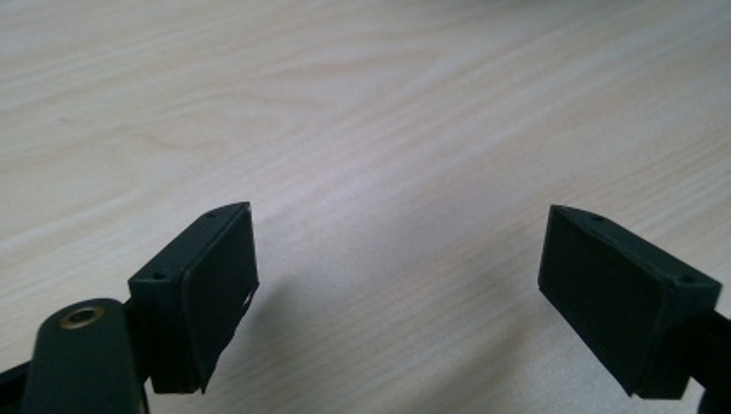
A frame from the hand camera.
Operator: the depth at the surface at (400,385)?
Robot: Its depth is about 0.097 m.
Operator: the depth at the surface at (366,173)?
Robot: Its depth is about 0.128 m.
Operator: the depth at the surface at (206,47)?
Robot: Its depth is about 0.160 m.
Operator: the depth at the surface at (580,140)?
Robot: Its depth is about 0.136 m.
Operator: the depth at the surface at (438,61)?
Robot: Its depth is about 0.155 m.
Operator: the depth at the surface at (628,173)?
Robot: Its depth is about 0.129 m.
